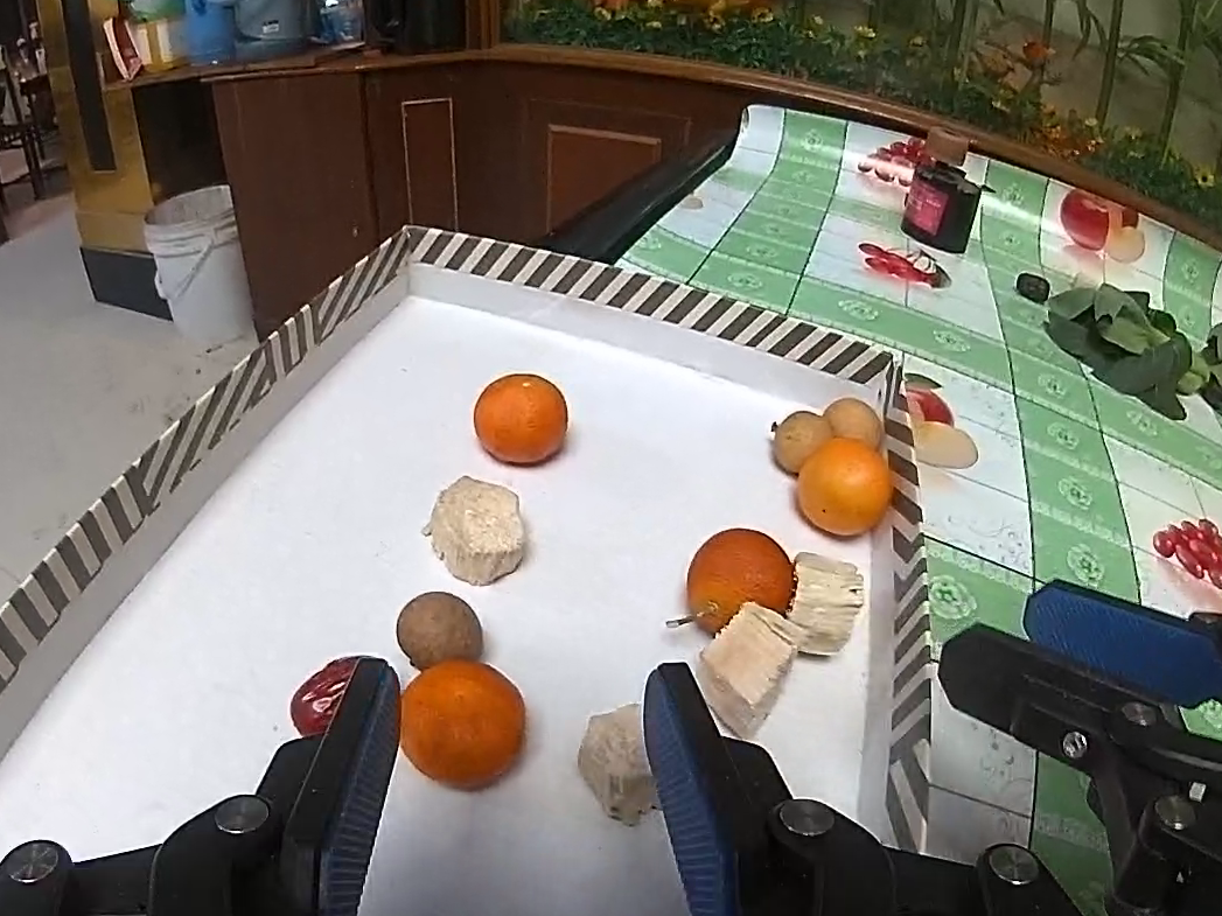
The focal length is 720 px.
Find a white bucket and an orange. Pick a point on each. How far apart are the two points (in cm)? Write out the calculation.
White bucket: pixel (193, 242), depth ≈ 159.3 cm
Orange: pixel (459, 710), depth ≈ 15.9 cm
Offset across the image ≈ 108.7 cm
Depth offset = 159.3 - 15.9 = 143.4 cm
Total distance = √(offset across the image² + depth offset²) = √(108.7² + 143.4²) = 179.9 cm
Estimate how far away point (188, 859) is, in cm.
6.8
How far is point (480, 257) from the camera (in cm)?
30.4
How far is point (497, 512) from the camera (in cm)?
21.5
